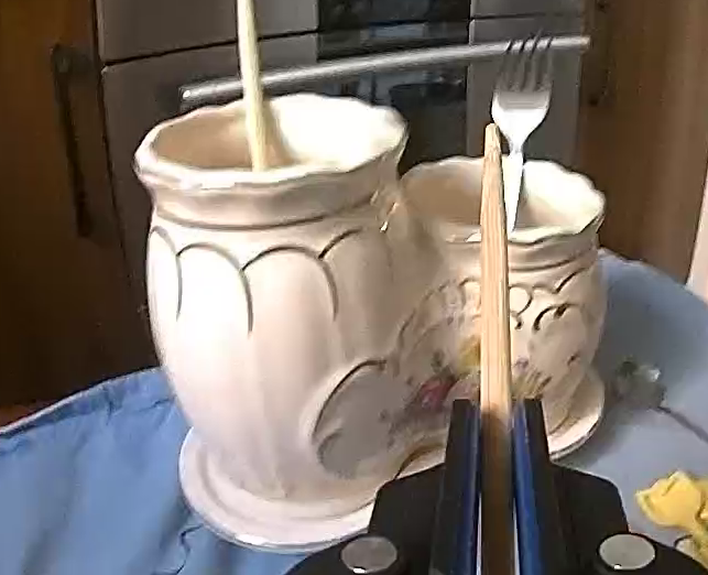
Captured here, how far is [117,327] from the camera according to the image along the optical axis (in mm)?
577

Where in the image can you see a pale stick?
(252, 67)

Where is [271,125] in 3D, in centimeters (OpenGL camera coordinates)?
(-3.0, 5.7, -23.5)

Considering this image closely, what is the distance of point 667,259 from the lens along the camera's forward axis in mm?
1159

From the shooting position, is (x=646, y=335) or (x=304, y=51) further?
(x=304, y=51)

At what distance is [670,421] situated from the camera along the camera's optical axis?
0.974ft

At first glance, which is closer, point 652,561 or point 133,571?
point 652,561

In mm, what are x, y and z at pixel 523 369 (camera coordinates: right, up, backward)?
(60, -30, -235)

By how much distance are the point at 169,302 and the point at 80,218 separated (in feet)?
1.16

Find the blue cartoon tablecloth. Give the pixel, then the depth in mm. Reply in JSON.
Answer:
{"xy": [82, 530], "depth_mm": 248}

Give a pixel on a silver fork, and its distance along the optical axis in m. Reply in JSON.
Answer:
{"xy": [522, 122], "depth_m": 0.273}

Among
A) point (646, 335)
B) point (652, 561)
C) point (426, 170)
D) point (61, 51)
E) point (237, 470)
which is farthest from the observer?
point (61, 51)

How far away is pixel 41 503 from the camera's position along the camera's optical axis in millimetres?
258

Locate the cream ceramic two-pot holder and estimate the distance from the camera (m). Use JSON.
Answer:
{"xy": [280, 332], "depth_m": 0.190}

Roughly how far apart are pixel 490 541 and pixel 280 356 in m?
0.10

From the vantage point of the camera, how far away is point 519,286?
22.6cm

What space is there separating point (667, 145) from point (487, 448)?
106.2 centimetres

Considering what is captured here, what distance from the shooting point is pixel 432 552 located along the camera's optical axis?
8.2cm

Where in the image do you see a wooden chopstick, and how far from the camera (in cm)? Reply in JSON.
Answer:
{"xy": [494, 255], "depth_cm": 15.1}

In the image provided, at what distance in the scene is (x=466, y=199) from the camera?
27.1 cm

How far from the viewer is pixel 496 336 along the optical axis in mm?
136

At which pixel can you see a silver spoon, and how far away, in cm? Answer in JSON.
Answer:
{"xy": [638, 381], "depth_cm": 31.8}

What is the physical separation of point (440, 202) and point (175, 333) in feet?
0.39
